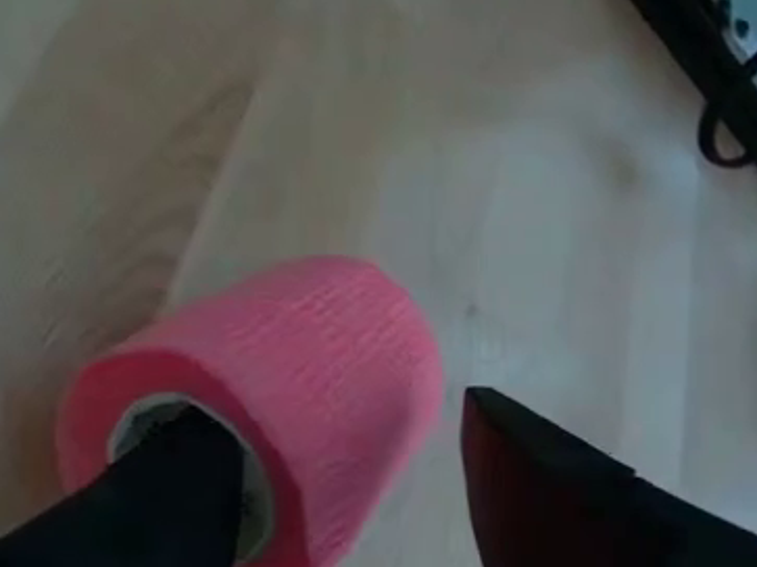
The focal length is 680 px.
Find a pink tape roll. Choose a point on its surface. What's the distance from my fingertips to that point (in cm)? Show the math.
Where the fingertips would meet: pixel (347, 413), depth ≈ 10.9 cm
Pink tape roll: pixel (301, 355), depth ≈ 9.2 cm
Forward = object depth - fingertip depth = 9.2 - 10.9 = -1.7 cm
Right of the fingertips ≈ -0.8 cm
Down from the fingertips ≈ -1.1 cm
Straight-line distance = √(forward² + right² + down²) = √((-1.7)² + (-0.8)² + (-1.1)²) = 2.2 cm
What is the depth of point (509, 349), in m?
0.198
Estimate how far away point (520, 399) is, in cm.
19.7
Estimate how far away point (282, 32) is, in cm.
16.4
